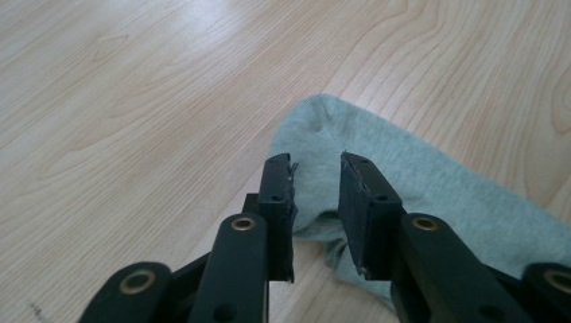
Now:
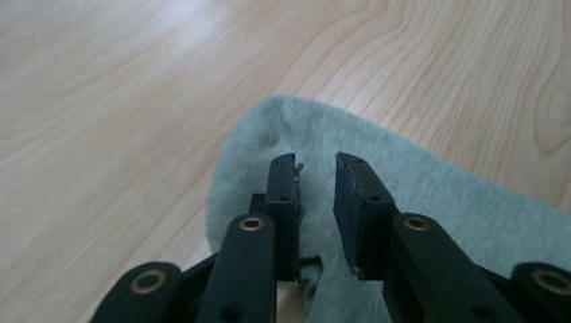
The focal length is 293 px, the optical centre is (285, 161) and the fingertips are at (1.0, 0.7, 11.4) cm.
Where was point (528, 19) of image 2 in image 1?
[548, 21]
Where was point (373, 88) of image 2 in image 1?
[414, 79]
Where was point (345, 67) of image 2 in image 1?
[389, 62]
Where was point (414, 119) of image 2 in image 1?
[448, 104]
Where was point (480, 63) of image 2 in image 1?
[504, 59]
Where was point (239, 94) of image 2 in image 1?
[301, 84]
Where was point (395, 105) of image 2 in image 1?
[432, 93]
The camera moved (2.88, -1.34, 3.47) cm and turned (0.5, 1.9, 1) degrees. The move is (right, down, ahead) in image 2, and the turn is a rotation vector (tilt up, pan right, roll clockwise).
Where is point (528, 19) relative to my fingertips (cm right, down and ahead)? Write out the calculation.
In image 1: (548, 21)
Lens distortion: small
Without the rotation = (548, 21) rotated by (-0.5, -1.9, -1) degrees = (528, 24)
Shift in y = 24 − 19 = 5 px, too small to triangulate
Estimated depth ≈ 17.7 cm
Right of the camera ≈ 14.8 cm
Down from the camera ≈ -8.7 cm
Offset = (right, down, depth) − fingertips = (14.8, -8.7, 17.7) − (1.0, 0.7, 11.4) = (13.8, -9.4, 6.3) cm
Between the fingers? no
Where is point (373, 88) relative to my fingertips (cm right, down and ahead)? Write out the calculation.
In image 1: (414, 79)
Lens distortion: small
Without the rotation = (414, 79) rotated by (-0.5, -1.9, -1) degrees = (401, 81)
Shift in x = 401 − 373 = 28 px
Pixels from centre = 401 − 285 = 116 px
Depth = (focal length × move right − pixels from centre × move ahead) / shift = (293 × 2.88 − 116 × 3.47) / 28 = (843.84 − 402.52) / 28 = 441.32 / 28 = 15.8 cm
Right of the camera = (x − centre x) × depth / focal length = (373 − 285) × 15.8 / 293 = 4.7 cm
Down from the camera = (y − centre y) × depth / focal length = (88 − 161) × 15.8 / 293 = -3.9 cm
Offset = (right, down, depth) − fingertips = (4.7, -3.9, 15.8) − (1.0, 0.7, 11.4) = (3.7, -4.6, 4.4) cm
Between the fingers? no
